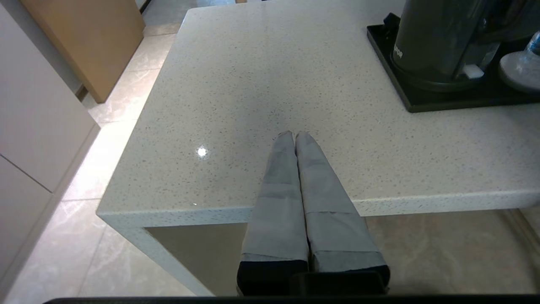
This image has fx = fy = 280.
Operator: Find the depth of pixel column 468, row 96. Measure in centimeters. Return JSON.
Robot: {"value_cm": 38.1}
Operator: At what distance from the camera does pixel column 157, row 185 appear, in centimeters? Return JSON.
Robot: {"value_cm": 35.5}
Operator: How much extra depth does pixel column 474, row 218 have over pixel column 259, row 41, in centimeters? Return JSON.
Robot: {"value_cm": 53.3}
